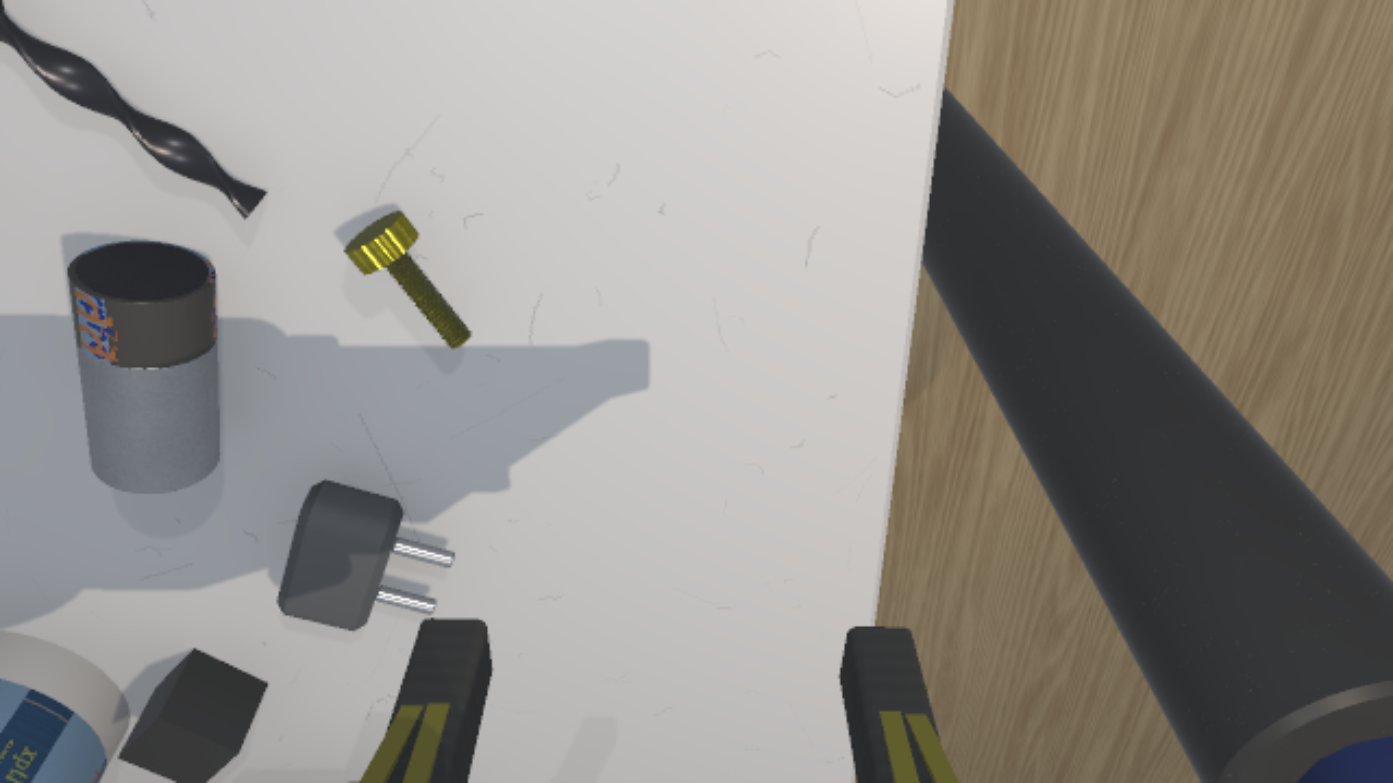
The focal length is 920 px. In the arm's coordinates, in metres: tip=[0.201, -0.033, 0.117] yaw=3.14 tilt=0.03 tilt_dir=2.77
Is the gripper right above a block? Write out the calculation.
Block: pixel (194, 721)
Going straight down, the gripper lands at: (663, 320)
Gap right in the image ~ -0.129 m
Gap up in the image ~ -0.117 m
Image right, in the arm's axes = (cos(yaw), sin(yaw)) = (cos(3.14), sin(3.14)) = (-1.000, 0.002)
Image up, in the arm's axes = (-sin(yaw), cos(yaw)) = (-0.002, -1.000)
Move = gap right * image right + gap up * image up = -0.129 * (-1.000, 0.002) + (-0.117) * (-0.002, -1.000) = (0.129, 0.117) m
New position = tip + move = (0.201, -0.033) + (0.129, 0.117) = (0.330, 0.084) m
Length of the move = sqrt(0.129**2 + 0.117**2) = 0.174 m
Lined up (within 0.02 m)? 0.174 >= 0.02, so no
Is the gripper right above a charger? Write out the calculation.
Charger: pixel (349, 557)
Going straight down, the gripper lands at: (663, 320)
Gap right in the image ~ -0.078 m
Gap up in the image ~ -0.059 m
Image right, in the arm's axes = (cos(yaw), sin(yaw)) = (cos(3.14), sin(3.14)) = (-1.000, 0.002)
Image up, in the arm's axes = (-sin(yaw), cos(yaw)) = (-0.002, -1.000)
Move = gap right * image right + gap up * image up = -0.078 * (-1.000, 0.002) + (-0.059) * (-0.002, -1.000) = (0.078, 0.059) m
New position = tip + move = (0.201, -0.033) + (0.078, 0.059) = (0.279, 0.026) m
Length of the move = sqrt(0.078**2 + 0.059**2) = 0.098 m
Lined up (within 0.02 m)? 0.098 >= 0.02, so no
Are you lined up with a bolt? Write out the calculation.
Bolt: pixel (390, 251)
Going straight down, the gripper lands at: (663, 320)
Gap right in the image ~ -0.056 m
Gap up in the image ~ 0.024 m
Image right, in the arm's axes = (cos(yaw), sin(yaw)) = (cos(3.14), sin(3.14)) = (-1.000, 0.002)
Image up, in the arm's axes = (-sin(yaw), cos(yaw)) = (-0.002, -1.000)
Move = gap right * image right + gap up * image up = -0.056 * (-1.000, 0.002) + 0.024 * (-0.002, -1.000) = (0.056, -0.024) m
New position = tip + move = (0.201, -0.033) + (0.056, -0.024) = (0.257, -0.057) m
Length of the move = sqrt(0.056**2 + (-0.024)**2) = 0.061 m
Lined up (within 0.02 m)? 0.061 >= 0.02, so no
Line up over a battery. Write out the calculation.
Battery: pixel (146, 364)
Going straight down, the gripper lands at: (663, 320)
Gap right in the image ~ -0.105 m
Gap up in the image ~ 0.004 m
Image right, in the arm's axes = (cos(yaw), sin(yaw)) = (cos(3.14), sin(3.14)) = (-1.000, 0.002)
Image up, in the arm's axes = (-sin(yaw), cos(yaw)) = (-0.002, -1.000)
Move = gap right * image right + gap up * image up = -0.105 * (-1.000, 0.002) + 0.004 * (-0.002, -1.000) = (0.105, -0.004) m
New position = tip + move = (0.201, -0.033) + (0.105, -0.004) = (0.306, -0.037) m
Length of the move = sqrt(0.105**2 + (-0.004)**2) = 0.105 m
Lined up before moving (within 0.02 m)? 0.105 >= 0.02, so no
